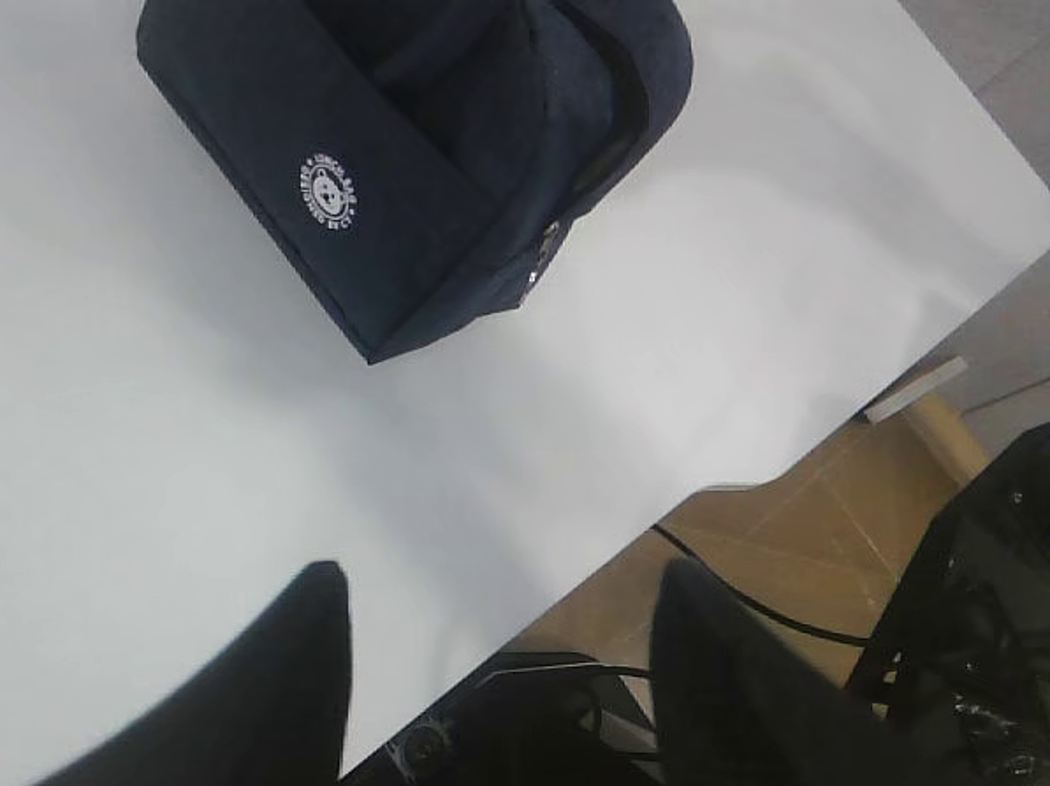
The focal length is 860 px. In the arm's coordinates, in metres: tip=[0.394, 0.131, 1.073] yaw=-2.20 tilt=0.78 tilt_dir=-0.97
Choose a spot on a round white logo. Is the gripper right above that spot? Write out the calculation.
Round white logo: pixel (331, 192)
Going straight down, the gripper lands at: (281, 694)
Gap right in the image ≈ -0.003 m
Gap up in the image ≈ 0.232 m
Image right, in the arm's axes = (cos(yaw), sin(yaw)) = (cos(-2.20), sin(-2.20)) = (-0.589, -0.808)
Image up, in the arm's axes = (-sin(yaw), cos(yaw)) = (0.808, -0.589)
Move = gap right × image right + gap up × image up = -0.003 × (-0.589, -0.808) + 0.232 × (0.808, -0.589) = (0.189, -0.134) m
New position = tip + move = (0.394, 0.131) + (0.189, -0.134) = (0.583, -0.003) m
Length of the move = √(0.189² + (-0.134)²) = 0.232 m
Lined up (within 0.02 m)? 0.232 ≥ 0.02, so no
